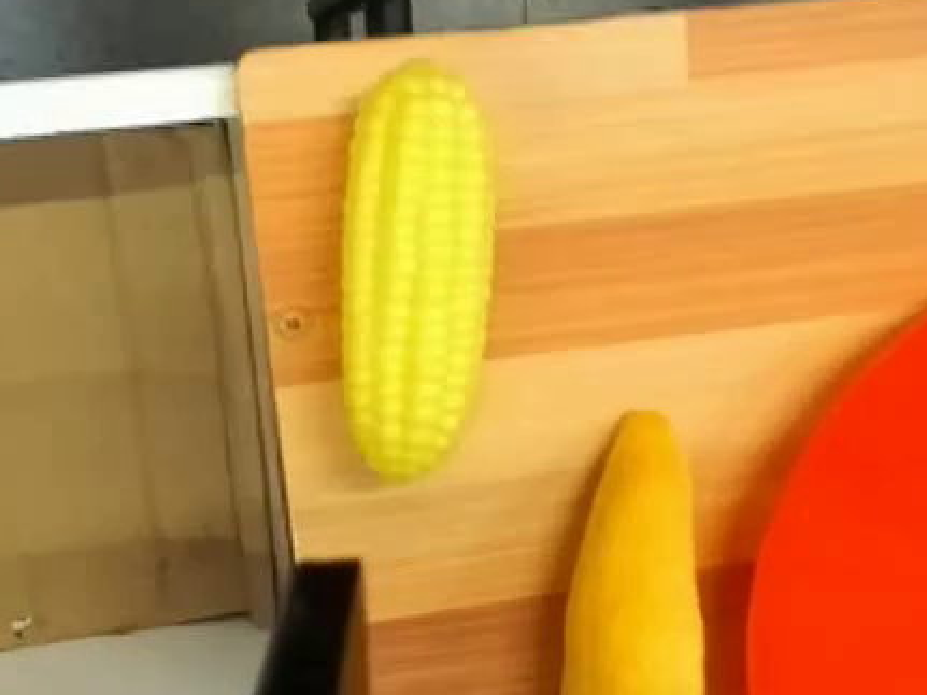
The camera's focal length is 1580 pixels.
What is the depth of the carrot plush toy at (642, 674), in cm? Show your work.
Real size ~ 3.3 cm
Opposite edges: (564, 674), (704, 674)
Size in the image = 704 - 564 = 140 px
Distance = focal length * real size / size in the image = 1580 * 3.3 / 140 = 37.2 cm
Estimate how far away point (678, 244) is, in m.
0.378
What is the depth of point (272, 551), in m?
0.460
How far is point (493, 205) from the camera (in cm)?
35.7
